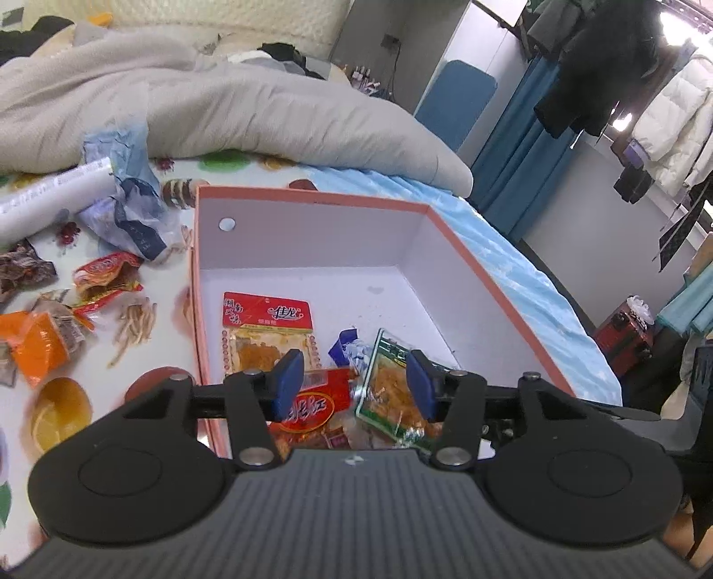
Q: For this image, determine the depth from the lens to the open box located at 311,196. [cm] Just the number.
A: 37.0
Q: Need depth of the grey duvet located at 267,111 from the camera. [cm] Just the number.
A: 57.6
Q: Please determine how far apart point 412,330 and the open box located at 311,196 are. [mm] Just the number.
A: 213
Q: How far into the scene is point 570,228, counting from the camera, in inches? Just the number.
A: 74.1
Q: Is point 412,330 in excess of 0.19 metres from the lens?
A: yes
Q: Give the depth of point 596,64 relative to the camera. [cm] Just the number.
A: 75.9
